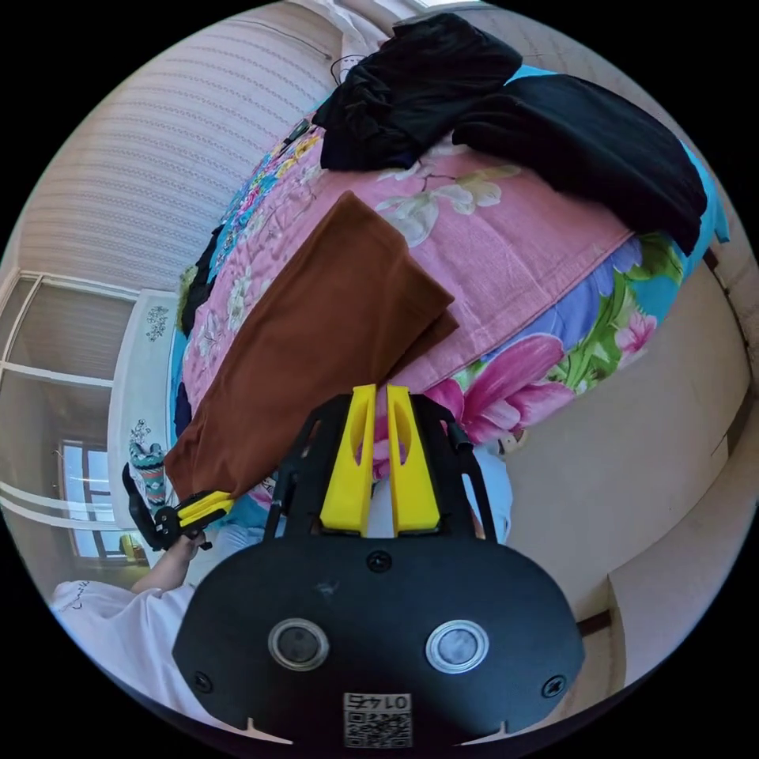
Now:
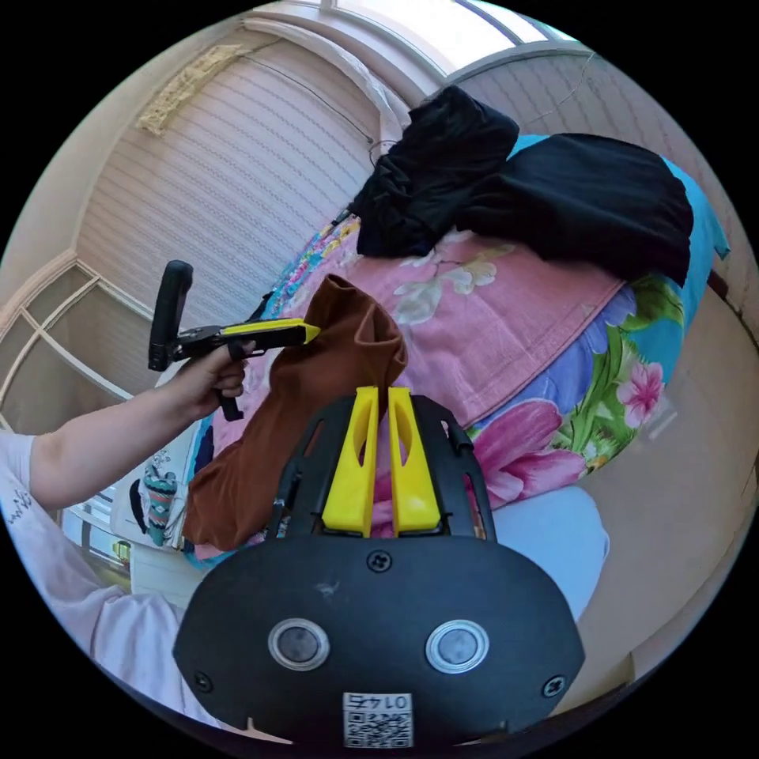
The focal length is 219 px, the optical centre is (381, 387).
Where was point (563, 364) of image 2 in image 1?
[571, 300]
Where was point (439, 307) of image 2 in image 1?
[435, 228]
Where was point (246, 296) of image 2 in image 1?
[193, 236]
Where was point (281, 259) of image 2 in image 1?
[229, 189]
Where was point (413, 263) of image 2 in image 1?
[394, 176]
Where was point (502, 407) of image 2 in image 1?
[509, 340]
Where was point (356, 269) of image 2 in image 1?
[322, 185]
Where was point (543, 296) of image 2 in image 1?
[555, 228]
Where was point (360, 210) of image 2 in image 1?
[327, 121]
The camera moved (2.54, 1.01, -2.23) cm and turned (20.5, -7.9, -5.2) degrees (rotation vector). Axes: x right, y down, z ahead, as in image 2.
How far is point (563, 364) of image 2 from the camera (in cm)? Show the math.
Same point in image 1: (571, 300)
Lens distortion: too large to triangulate
Depth by eye ≈ 13.7 cm
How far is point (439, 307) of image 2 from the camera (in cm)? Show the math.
Same point in image 1: (435, 228)
Lens distortion: too large to triangulate
Depth by eye ≈ 23.9 cm
